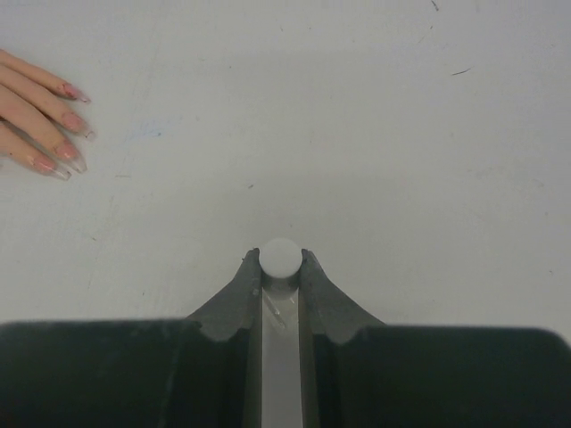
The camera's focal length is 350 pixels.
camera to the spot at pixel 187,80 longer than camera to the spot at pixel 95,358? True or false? true
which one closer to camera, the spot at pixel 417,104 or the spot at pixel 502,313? That's the spot at pixel 502,313.
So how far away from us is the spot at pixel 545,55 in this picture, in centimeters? Estimated at 23.3cm.
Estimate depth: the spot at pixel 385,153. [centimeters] I'd say 21.2cm.
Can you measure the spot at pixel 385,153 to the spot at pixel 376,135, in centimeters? Around 1.5cm.
